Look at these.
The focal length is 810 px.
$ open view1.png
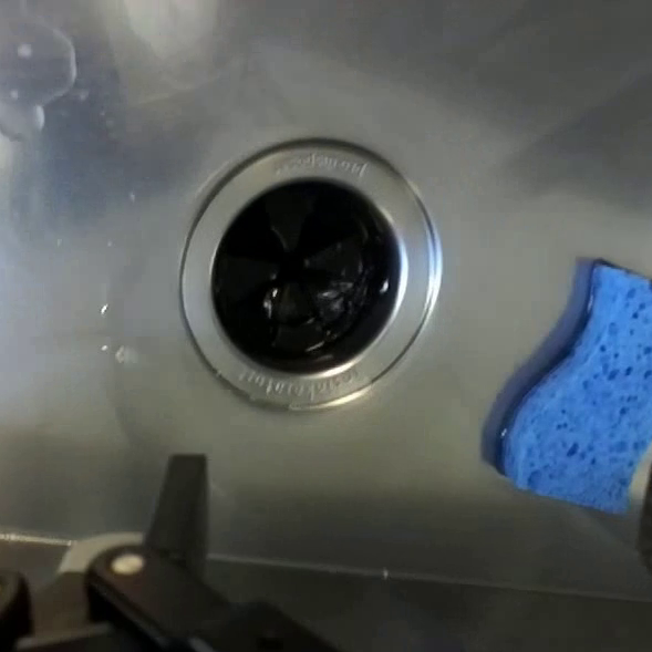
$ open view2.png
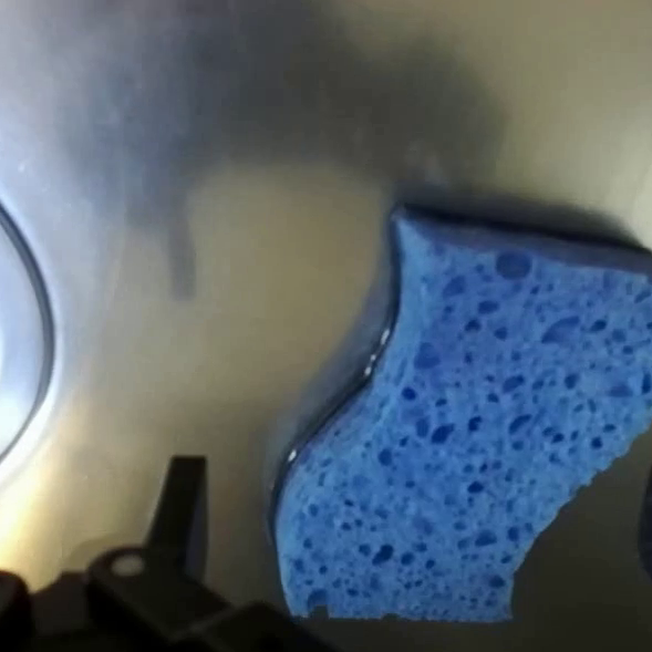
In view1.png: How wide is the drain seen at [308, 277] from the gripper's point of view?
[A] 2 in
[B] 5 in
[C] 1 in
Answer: [B]
